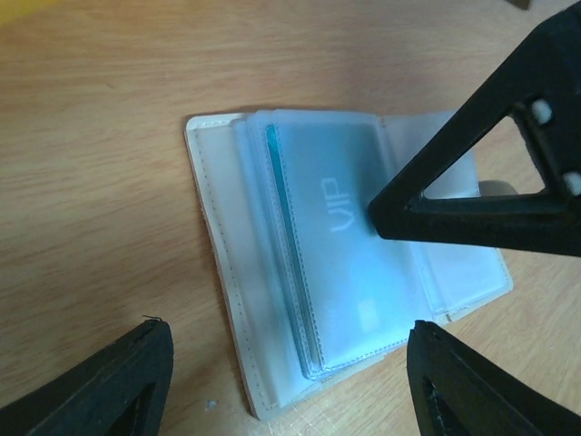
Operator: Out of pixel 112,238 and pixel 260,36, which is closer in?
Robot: pixel 112,238
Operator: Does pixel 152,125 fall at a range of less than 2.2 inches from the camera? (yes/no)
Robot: no
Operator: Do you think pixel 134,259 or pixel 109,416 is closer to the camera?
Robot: pixel 109,416
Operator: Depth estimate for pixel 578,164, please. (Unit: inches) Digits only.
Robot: 3.7
